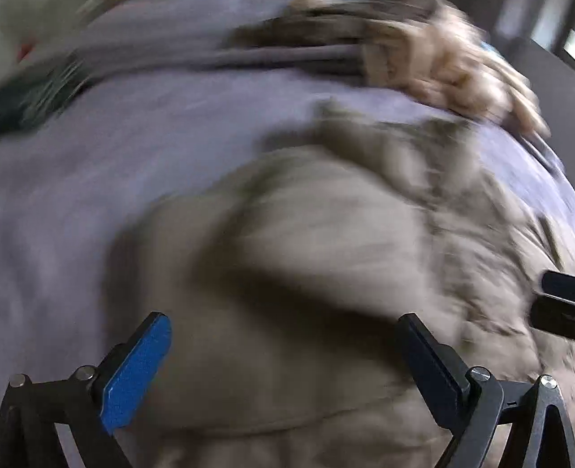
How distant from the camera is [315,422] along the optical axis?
0.451 ft

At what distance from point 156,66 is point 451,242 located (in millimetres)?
544

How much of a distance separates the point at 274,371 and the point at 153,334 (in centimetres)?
8.3

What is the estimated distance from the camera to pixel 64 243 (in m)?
0.179

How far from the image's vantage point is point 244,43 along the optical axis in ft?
1.511

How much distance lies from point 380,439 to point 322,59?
0.564 m

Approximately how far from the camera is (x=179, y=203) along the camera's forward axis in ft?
0.682

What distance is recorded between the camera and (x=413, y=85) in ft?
1.570

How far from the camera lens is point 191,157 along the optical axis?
272 millimetres

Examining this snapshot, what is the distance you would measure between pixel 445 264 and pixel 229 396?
22.2 centimetres

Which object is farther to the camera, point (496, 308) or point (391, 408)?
point (496, 308)

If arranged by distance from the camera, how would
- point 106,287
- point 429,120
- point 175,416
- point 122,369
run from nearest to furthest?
1. point 122,369
2. point 175,416
3. point 106,287
4. point 429,120

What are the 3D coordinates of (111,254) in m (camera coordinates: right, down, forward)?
(-0.140, 0.016, 0.187)

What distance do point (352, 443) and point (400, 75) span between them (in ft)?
1.835

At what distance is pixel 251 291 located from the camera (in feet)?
0.574

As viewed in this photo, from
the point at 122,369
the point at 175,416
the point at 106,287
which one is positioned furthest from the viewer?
the point at 106,287

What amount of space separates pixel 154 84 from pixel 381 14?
16.66 inches

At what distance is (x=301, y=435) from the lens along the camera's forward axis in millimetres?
134

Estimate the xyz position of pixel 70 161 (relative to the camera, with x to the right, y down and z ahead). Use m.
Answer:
(-0.250, -0.084, 0.238)

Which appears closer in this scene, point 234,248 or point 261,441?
point 261,441

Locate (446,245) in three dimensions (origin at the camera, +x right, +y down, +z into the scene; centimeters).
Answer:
(16.4, 1.1, 25.2)

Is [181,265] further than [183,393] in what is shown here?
Yes

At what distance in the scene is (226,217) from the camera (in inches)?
8.19
